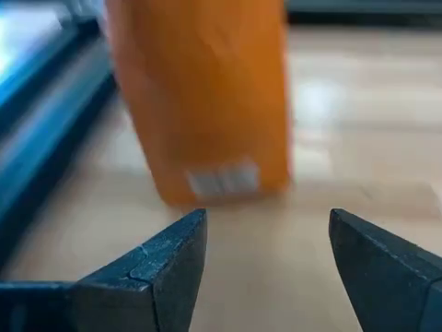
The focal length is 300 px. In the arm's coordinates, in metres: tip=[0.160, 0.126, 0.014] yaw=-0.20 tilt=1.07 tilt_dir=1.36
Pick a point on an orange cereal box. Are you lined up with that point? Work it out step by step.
Orange cereal box: pixel (207, 101)
Spot straight below the gripper: (263, 261)
Error right in the image ≈ -0.022 m
Error up in the image ≈ 0.030 m
Image right, in the arm's axes = (cos(yaw), sin(yaw)) = (cos(-0.20), sin(-0.20)) = (0.980, -0.199)
Image up, in the arm's axes = (-sin(yaw), cos(yaw)) = (0.199, 0.980)
Move = error right · image right + error up · image up = -0.022 · (0.980, -0.199) + 0.030 · (0.199, 0.980) = (-0.016, 0.034) m
Target = tip + move = (0.160, 0.126) + (-0.016, 0.034) = (0.144, 0.160) m
Length of the move = √((-0.016)² + 0.034²) = 0.038 m
Lined up (within 0.02 m)? 0.038 ≥ 0.02, so no
